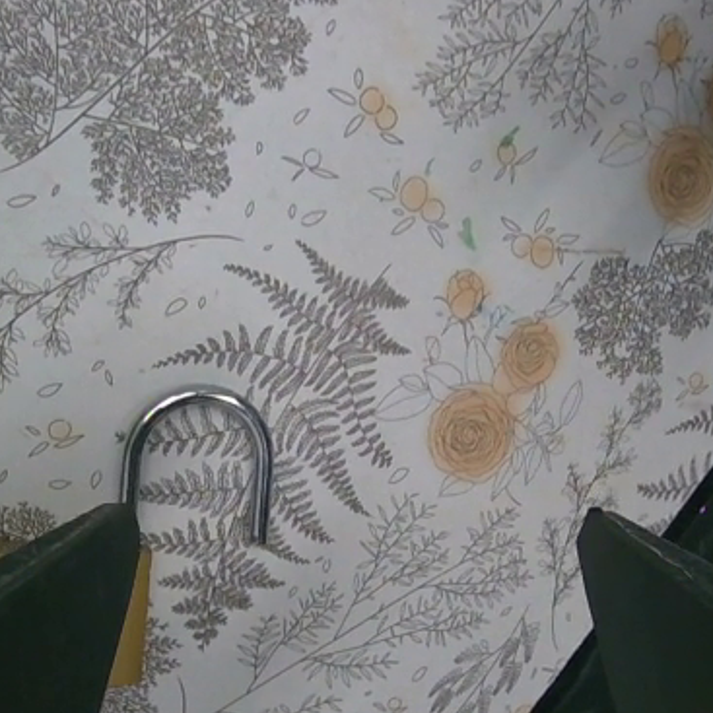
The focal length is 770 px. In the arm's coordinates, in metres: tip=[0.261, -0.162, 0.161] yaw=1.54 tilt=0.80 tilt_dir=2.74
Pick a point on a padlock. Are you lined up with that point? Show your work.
Padlock: pixel (253, 422)
Where the gripper would land, going straight down: (229, 429)
Error right in the picture ≈ 0.008 m
Error up in the picture ≈ 0.003 m
Picture right, in the arm's axes = (cos(yaw), sin(yaw)) = (cos(1.54), sin(1.54)) = (0.031, 1.000)
Picture up, in the arm's axes = (-sin(yaw), cos(yaw)) = (-1.000, 0.031)
Move = error right × picture right + error up × picture up = 0.008 × (0.031, 1.000) + 0.003 × (-1.000, 0.031) = (-0.003, 0.008) m
Target = tip + move = (0.261, -0.162) + (-0.003, 0.008) = (0.258, -0.154) m
Length of the move = √((-0.003)² + 0.008²) = 0.009 m
Lined up (within 0.02 m)? 0.009 < 0.02, so yes
